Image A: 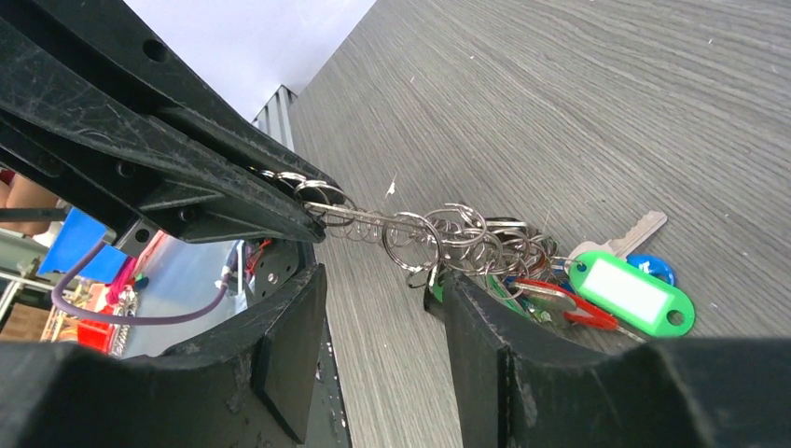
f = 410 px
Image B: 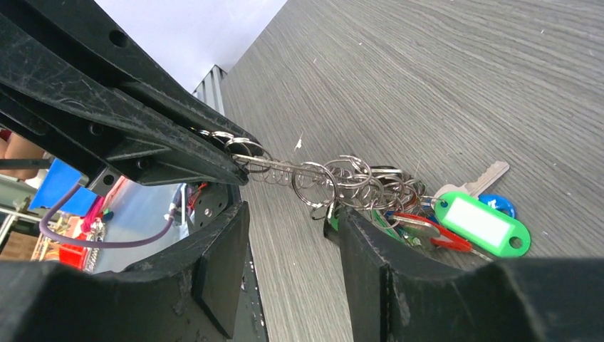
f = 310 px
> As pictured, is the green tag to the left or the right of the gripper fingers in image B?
Right
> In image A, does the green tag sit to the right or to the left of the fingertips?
Right
